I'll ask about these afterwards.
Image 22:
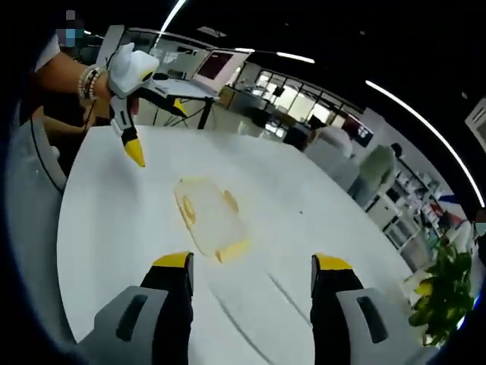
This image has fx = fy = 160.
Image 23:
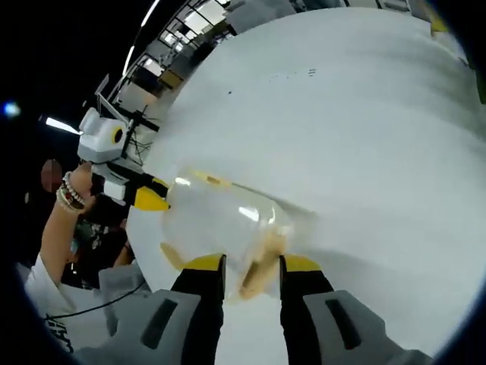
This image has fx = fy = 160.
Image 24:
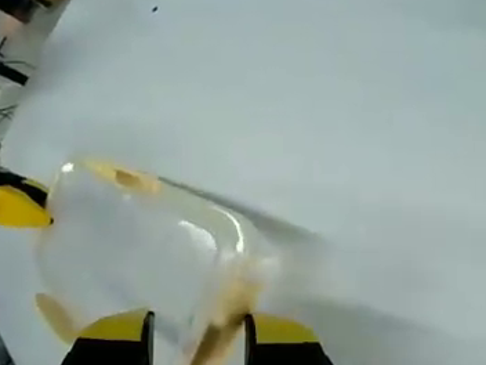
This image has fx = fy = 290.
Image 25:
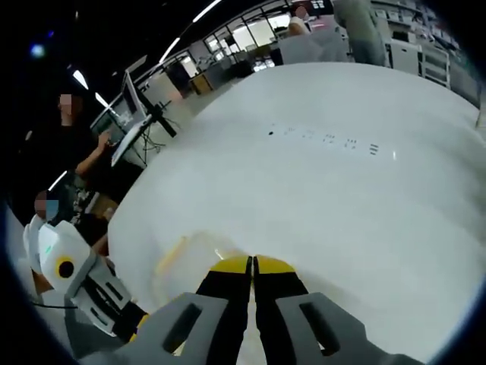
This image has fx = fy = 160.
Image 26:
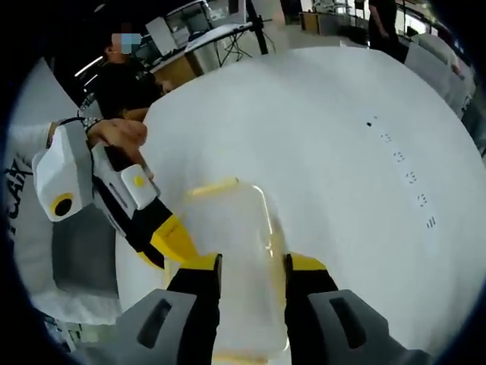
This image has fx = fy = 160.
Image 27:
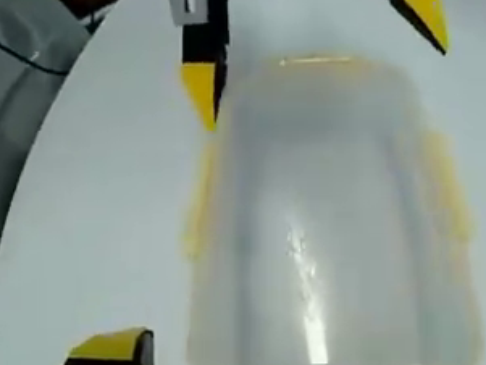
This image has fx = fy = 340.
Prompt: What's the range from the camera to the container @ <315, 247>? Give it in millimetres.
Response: 199 millimetres

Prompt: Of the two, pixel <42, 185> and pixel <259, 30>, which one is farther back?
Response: pixel <259, 30>

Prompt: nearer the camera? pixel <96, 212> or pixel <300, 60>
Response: pixel <96, 212>

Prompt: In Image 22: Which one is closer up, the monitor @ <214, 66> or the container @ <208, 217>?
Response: the container

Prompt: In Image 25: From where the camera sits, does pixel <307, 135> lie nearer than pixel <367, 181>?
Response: nope

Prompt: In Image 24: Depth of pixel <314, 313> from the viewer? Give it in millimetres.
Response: 160 millimetres

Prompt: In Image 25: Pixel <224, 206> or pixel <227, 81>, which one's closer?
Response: pixel <224, 206>

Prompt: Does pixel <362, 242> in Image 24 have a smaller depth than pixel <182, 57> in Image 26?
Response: yep

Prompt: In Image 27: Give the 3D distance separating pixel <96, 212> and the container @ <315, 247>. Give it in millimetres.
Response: 171 millimetres

